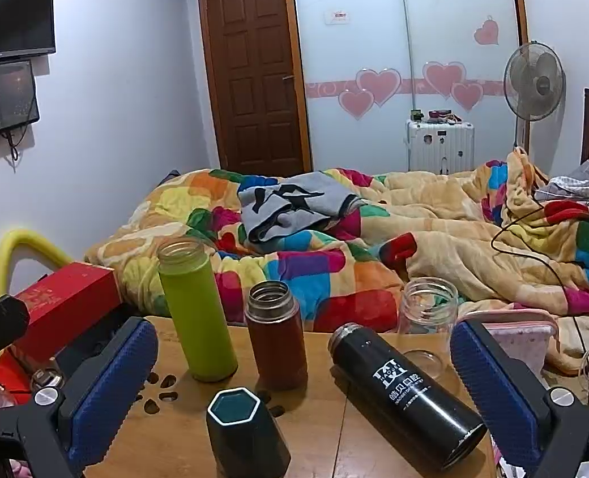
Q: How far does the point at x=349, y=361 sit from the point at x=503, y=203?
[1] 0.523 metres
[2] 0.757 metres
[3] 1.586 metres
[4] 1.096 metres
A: 2
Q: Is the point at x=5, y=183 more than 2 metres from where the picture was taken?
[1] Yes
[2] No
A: 2
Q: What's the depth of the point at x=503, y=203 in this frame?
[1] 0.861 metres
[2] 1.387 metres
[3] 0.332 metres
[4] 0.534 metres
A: 1
